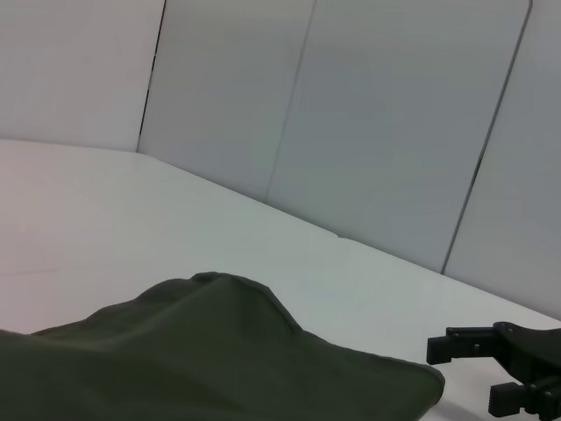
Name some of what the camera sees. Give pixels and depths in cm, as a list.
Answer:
- shirt (202, 360): 40.0 cm

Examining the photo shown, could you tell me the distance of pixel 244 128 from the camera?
43.61 inches

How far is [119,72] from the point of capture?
1162 millimetres

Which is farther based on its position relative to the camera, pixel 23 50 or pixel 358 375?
pixel 23 50

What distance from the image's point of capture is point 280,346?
45.9 cm

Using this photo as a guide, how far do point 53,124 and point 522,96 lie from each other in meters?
0.865

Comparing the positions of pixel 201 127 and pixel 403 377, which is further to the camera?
pixel 201 127

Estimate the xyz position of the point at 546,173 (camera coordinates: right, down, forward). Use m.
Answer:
(0.404, -0.061, 0.802)

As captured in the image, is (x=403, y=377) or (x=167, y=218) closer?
(x=403, y=377)

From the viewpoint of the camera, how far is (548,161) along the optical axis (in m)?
0.801

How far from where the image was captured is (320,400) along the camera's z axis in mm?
390

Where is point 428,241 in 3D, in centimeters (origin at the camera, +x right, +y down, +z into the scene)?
(25.8, 4.6, 90.2)

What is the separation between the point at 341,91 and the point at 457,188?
0.902ft

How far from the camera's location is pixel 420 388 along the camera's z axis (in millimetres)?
436

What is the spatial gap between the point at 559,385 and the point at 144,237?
0.471 metres

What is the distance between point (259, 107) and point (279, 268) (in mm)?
498

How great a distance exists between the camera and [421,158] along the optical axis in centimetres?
90.5

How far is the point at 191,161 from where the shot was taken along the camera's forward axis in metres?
1.191
